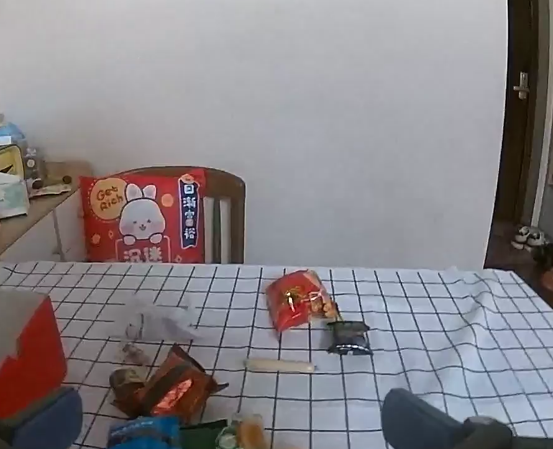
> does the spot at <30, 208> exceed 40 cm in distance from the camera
yes
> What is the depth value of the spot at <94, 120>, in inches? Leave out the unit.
50.5
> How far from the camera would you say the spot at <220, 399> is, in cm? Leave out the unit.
46.7
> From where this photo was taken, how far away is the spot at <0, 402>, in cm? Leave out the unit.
32.5
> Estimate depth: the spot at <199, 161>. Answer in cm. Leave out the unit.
133.8
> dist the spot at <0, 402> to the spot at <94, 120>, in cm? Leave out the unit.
111.0
